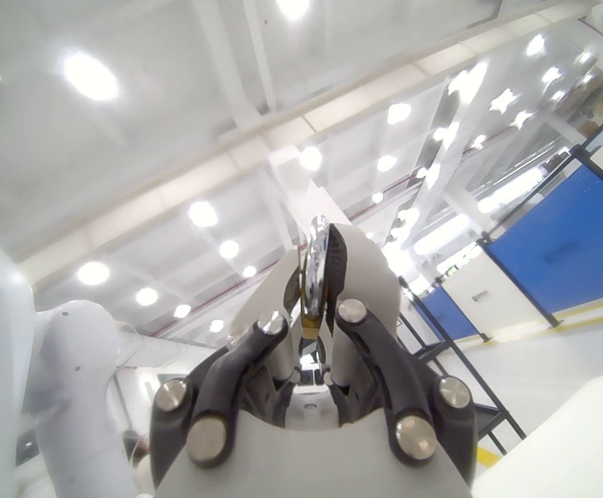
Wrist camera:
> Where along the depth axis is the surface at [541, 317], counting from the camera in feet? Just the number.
9.0
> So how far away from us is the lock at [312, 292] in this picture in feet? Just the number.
0.6
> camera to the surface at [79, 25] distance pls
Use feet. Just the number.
7.9
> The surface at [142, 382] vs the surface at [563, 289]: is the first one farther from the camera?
yes
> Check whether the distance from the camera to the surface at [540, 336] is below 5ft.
no
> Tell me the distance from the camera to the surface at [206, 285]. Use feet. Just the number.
19.6
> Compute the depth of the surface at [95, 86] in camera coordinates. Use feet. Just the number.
9.4
